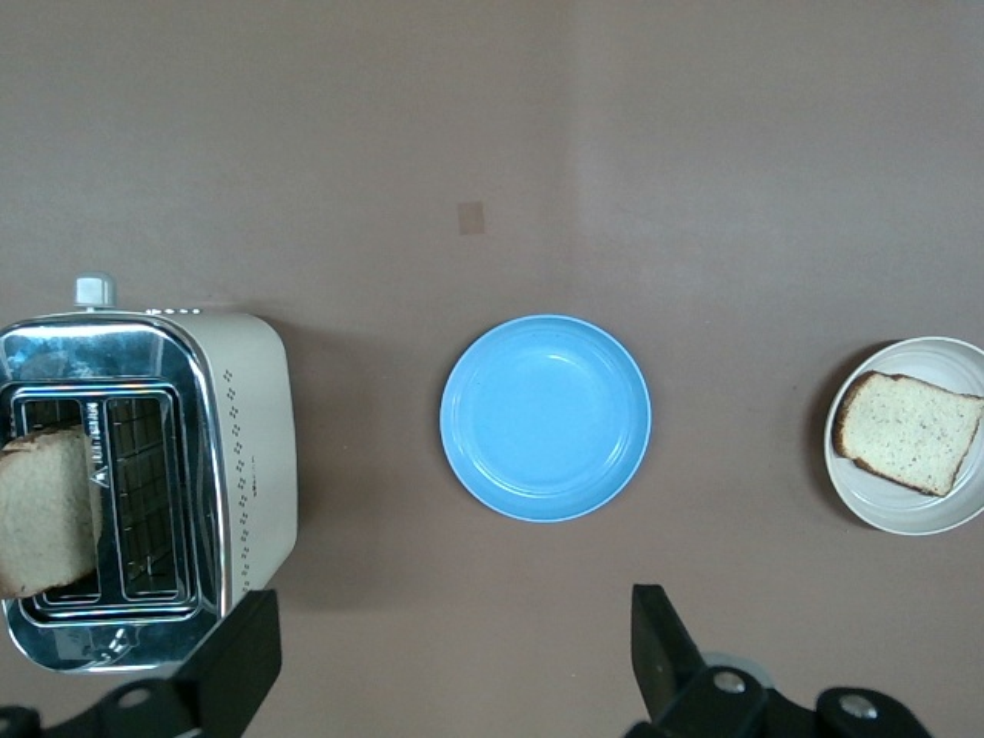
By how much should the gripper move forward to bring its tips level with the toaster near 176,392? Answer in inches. 8.9in
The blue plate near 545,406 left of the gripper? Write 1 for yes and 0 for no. 0
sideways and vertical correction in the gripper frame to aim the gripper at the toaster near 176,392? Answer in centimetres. left: 20.0cm, then up: 3.1cm
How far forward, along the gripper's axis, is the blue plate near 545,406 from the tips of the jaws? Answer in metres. 0.412m
